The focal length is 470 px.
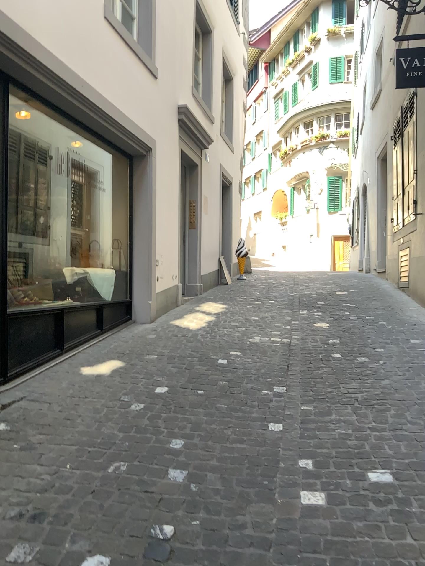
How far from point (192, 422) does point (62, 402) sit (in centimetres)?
95

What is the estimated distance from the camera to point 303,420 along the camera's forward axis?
300 centimetres

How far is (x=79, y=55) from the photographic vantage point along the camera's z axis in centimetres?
410

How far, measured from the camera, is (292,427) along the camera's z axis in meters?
2.92

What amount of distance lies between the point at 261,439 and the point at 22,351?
7.12ft

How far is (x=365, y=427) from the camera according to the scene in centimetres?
286

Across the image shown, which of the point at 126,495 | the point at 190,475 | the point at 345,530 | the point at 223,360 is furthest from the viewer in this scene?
the point at 223,360

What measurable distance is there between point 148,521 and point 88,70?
3.79 m

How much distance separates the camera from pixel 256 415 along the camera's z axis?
3.09 m

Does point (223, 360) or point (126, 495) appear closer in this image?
point (126, 495)

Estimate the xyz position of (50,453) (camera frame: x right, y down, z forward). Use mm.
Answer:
(-878, 930, 2555)

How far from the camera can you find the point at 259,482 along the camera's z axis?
2.33 meters

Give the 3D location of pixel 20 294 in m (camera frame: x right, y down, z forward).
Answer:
(-1.68, 0.11, 4.11)

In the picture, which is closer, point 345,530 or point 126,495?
point 345,530

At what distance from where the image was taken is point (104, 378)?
12.3 ft

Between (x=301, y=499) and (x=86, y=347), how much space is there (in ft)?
9.81

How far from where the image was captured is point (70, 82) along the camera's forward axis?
3.89 metres

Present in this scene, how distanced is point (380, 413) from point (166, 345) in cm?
236

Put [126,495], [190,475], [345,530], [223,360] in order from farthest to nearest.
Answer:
[223,360]
[190,475]
[126,495]
[345,530]

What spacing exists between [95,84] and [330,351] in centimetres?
334

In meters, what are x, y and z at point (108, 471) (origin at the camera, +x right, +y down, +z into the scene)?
(-0.53, 0.96, 2.39)

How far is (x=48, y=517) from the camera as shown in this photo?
80.0 inches
